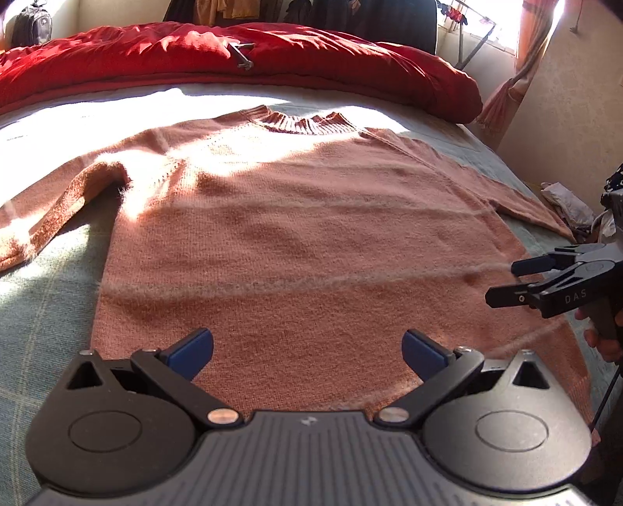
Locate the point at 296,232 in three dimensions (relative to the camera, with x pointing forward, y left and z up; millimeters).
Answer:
(237, 10, 25)

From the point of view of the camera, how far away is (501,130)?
1.565 meters

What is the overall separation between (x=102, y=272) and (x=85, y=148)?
9.88 inches

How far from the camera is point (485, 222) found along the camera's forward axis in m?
0.344

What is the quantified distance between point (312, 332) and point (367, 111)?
547 millimetres

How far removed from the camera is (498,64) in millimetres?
1422

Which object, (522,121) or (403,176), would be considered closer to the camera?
(403,176)

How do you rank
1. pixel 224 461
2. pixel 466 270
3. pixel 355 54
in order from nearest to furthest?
pixel 224 461
pixel 466 270
pixel 355 54

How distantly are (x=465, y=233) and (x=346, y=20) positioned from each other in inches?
54.32

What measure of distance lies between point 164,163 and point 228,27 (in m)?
0.820

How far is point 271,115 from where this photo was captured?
40.5 cm

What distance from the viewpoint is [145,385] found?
7.8cm

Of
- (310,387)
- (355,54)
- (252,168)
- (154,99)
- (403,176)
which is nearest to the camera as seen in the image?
(310,387)

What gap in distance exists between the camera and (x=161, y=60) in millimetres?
483

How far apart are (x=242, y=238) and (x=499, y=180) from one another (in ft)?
1.956

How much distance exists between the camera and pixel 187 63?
50.8 cm

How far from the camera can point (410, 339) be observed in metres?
0.130

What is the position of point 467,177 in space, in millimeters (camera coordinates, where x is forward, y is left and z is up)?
(455, -288, 156)

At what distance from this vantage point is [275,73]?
1.931ft

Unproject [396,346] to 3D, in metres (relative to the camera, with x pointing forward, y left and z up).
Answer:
(0.192, -0.061, -0.059)

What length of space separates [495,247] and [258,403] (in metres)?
0.323

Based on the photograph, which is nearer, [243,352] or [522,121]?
[243,352]

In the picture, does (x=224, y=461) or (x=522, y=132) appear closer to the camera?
(x=224, y=461)
